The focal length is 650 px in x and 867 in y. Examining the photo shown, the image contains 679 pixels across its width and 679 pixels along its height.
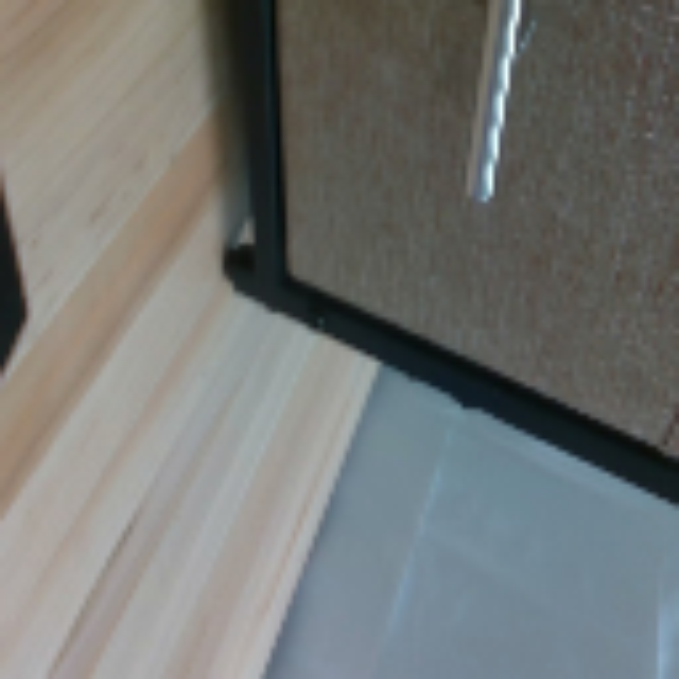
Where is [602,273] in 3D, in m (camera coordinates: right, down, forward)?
(0.105, -0.019, 0.266)

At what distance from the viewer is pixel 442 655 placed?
65.8cm

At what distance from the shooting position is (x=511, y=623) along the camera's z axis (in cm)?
67.6

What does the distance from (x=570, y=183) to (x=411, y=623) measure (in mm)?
496

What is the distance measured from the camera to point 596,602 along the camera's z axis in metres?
0.688

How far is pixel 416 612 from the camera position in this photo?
0.680 m

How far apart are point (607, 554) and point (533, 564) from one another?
0.083 m

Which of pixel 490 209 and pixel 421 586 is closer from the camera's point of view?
pixel 490 209

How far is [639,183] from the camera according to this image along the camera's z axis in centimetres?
24.4

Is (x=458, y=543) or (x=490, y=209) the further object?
(x=458, y=543)

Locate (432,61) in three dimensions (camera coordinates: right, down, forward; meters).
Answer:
(0.036, -0.081, 0.258)

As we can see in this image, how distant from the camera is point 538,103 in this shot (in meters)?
0.247

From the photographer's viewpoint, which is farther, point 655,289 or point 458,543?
point 458,543

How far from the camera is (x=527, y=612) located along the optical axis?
0.681 meters

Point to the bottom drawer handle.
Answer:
(490, 103)

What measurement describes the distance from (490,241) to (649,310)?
66 mm

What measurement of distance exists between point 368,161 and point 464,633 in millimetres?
486

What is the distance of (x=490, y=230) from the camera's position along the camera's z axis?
279 millimetres
